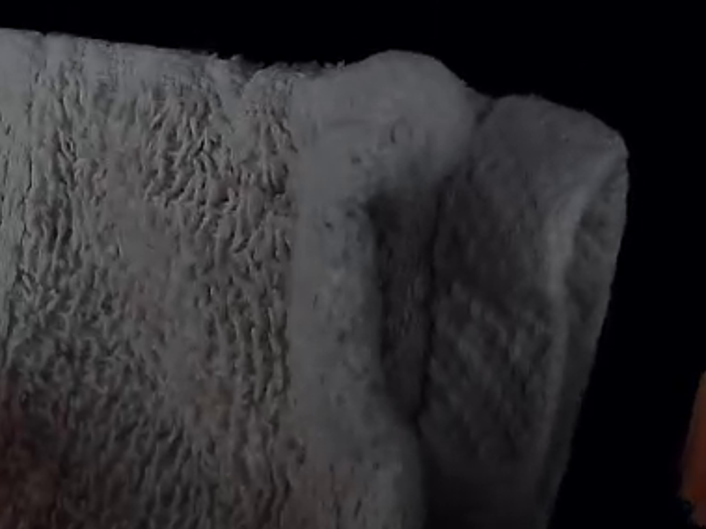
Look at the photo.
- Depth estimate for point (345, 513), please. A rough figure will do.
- 11cm.
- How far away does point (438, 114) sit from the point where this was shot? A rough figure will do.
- 11cm.
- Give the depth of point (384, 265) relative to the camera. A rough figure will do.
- 11cm.
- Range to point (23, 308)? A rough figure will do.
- 13cm.
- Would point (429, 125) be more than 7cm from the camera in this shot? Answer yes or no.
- Yes.
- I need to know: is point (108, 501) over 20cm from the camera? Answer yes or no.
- No.
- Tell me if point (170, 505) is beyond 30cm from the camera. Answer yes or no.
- No.
